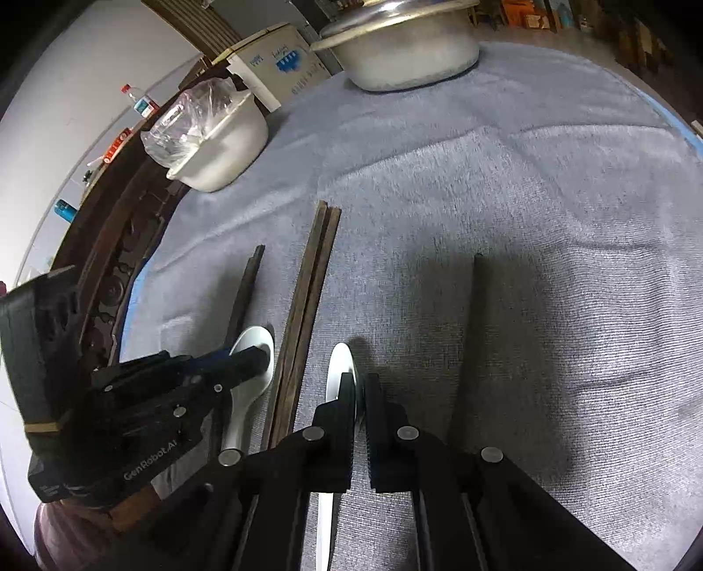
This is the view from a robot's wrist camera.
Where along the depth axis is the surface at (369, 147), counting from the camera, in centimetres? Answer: I'd estimate 20.4 centimetres.
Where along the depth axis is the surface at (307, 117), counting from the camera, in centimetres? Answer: I'd estimate 30.7 centimetres.
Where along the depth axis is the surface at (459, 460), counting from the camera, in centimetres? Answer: I'd estimate 6.6 centimetres.
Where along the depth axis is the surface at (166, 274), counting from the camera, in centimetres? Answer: I'd estimate 32.0 centimetres.
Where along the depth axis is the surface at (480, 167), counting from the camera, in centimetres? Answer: I'd estimate 14.4 centimetres.
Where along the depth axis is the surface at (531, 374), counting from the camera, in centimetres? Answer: I'd estimate 9.5 centimetres.
